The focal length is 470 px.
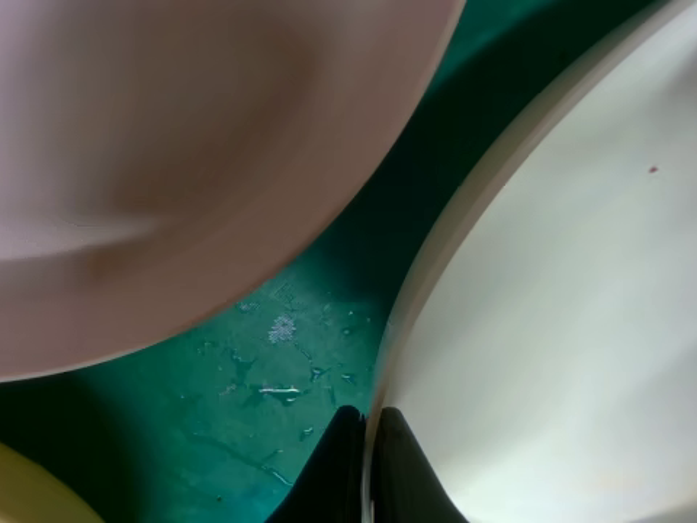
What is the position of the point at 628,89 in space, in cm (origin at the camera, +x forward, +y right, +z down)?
(8.8, 5.4, -3.3)

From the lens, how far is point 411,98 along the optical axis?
0.077 metres

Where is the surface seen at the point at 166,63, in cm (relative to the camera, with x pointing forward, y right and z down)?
(8.6, -3.3, -3.6)

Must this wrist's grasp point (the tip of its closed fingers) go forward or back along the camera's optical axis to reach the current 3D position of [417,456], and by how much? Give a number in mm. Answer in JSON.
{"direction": "back", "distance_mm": 24}

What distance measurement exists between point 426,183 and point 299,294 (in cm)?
3.8

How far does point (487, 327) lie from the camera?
10.7 centimetres

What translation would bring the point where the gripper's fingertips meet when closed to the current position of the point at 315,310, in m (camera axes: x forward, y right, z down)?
(0.017, -0.011, -0.022)

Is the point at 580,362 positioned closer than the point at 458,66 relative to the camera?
No

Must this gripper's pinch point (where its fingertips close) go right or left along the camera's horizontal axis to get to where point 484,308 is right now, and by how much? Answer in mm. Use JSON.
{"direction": "right", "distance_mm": 27}

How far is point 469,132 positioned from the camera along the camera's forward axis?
93mm

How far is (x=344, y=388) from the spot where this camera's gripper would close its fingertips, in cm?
3.0

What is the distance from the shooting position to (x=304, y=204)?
0.088 m

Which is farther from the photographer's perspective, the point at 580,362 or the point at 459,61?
the point at 580,362

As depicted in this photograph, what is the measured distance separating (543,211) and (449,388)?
0.151ft

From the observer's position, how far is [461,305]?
10.3 centimetres

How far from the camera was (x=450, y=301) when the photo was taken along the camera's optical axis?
101 mm

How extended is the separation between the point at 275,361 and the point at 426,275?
4.6cm

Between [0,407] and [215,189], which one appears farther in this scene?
[0,407]

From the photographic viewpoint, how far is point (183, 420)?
0.416 feet

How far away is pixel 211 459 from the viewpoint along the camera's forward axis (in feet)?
0.440

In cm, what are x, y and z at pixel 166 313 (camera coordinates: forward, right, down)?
(9.3, -3.5, 1.0)

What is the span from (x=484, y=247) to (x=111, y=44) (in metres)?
0.080

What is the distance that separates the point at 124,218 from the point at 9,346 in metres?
0.032

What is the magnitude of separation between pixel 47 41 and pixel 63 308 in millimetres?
50

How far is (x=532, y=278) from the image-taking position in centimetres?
10.5
